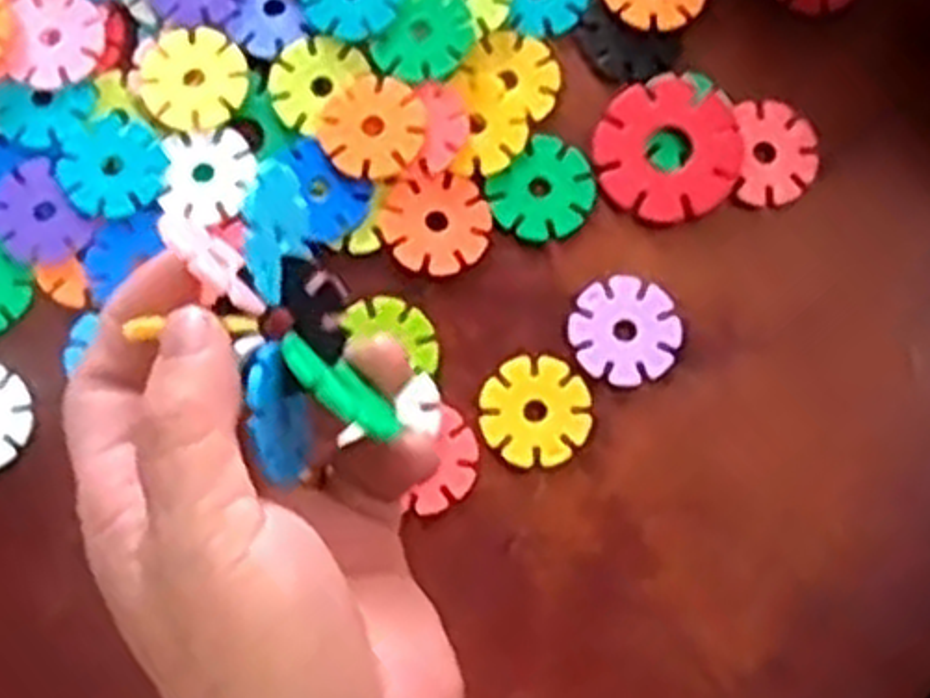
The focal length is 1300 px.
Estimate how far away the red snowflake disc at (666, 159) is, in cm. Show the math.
Opposite edges: (669, 72), (668, 226)
Physical size ≈ 4.6 cm
Apparent size = √((669 - 668)² + (226 - 72)²) = 154 px
Depth = focal length · physical size / apparent size = 1300 · 4.6 / 154 = 38.8 cm
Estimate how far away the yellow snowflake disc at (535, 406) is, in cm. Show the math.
Opposite edges: (478, 413), (593, 413)
Physical size ≈ 3.3 cm
Apparent size = 593 - 478 = 115 px
Depth = focal length · physical size / apparent size = 1300 · 3.3 / 115 = 37.3 cm
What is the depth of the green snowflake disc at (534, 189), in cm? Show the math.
Opposite edges: (500, 229), (583, 153)
Physical size ≈ 3.4 cm
Apparent size = √((583 - 500)² + (229 - 153)²) = 113 px
Depth = focal length · physical size / apparent size = 1300 · 3.4 / 113 = 39.1 cm
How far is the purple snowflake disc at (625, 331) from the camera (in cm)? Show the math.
Opposite edges: (566, 331), (684, 331)
Physical size ≈ 3.4 cm
Apparent size = 684 - 566 = 118 px
Depth = focal length · physical size / apparent size = 1300 · 3.4 / 118 = 37.5 cm
